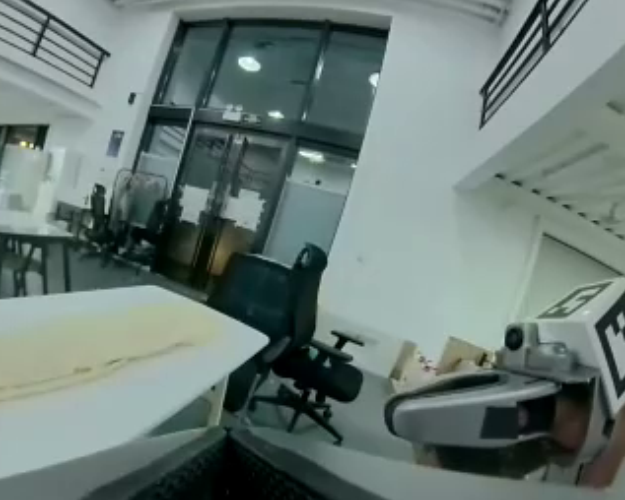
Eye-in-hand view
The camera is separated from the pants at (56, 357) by 1.4 ft.
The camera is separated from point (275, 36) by 14.3 ft.
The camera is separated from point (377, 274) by 12.1 ft.
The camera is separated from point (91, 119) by 13.8 ft.
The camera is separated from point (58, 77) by 10.8 ft.
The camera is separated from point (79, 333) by 1.8 ft.
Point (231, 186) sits 13.9 ft from the camera.
